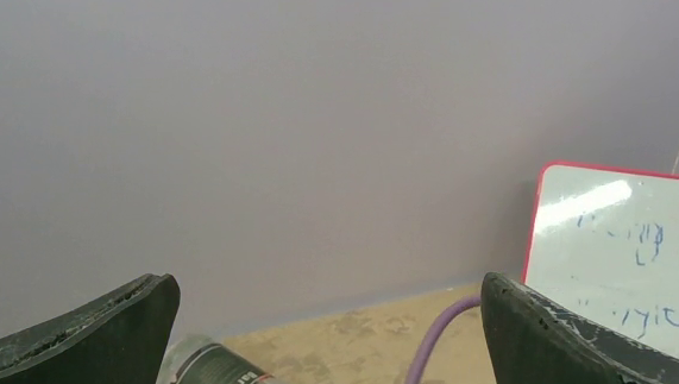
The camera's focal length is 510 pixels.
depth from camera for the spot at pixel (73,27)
roughly 0.569 meters
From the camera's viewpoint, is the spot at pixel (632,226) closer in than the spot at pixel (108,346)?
nope
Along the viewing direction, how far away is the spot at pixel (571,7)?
roughly 0.714 meters
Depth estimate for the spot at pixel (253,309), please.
roughly 0.821 meters
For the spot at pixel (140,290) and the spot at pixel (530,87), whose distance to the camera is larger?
the spot at pixel (530,87)
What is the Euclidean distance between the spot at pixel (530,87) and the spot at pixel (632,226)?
roughly 0.249 meters
